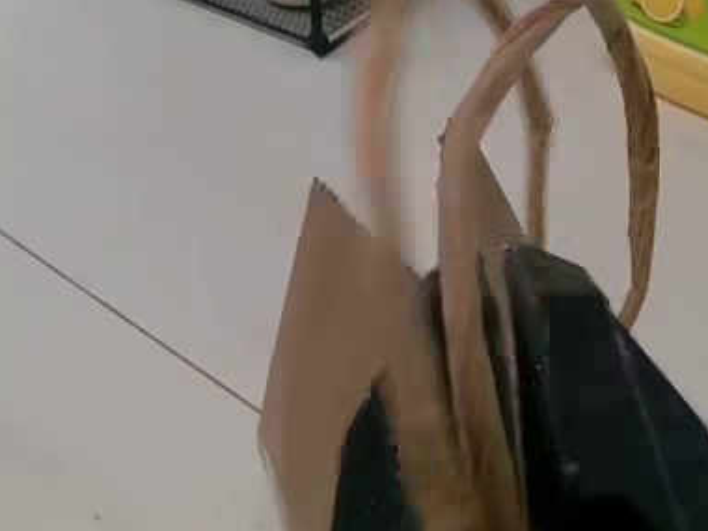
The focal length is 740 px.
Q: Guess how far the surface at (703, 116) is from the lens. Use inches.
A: Its depth is about 15.3 in.
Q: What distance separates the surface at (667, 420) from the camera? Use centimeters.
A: Somewhere near 6.4 cm.
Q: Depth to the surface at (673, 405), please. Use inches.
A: 2.6 in or so.
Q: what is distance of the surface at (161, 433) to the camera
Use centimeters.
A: Depth: 26.1 cm.
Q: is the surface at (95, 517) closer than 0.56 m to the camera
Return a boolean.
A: true
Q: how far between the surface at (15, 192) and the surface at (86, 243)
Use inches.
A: Around 2.1 in.
